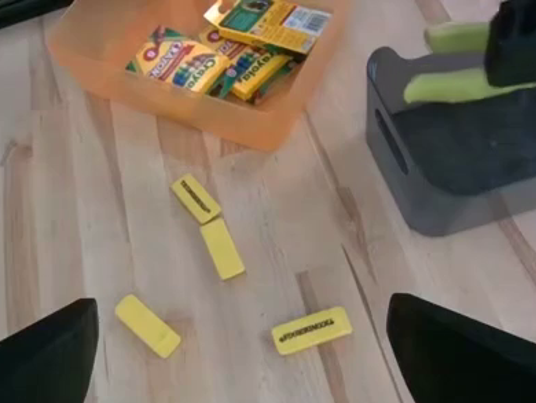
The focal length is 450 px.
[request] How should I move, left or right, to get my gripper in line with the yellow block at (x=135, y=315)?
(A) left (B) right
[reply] (A)
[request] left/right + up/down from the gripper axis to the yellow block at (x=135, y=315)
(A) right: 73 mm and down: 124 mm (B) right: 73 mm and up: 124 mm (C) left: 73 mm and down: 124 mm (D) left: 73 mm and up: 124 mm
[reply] (C)
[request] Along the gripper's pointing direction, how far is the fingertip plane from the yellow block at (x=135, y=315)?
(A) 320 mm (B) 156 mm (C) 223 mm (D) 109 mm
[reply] (C)
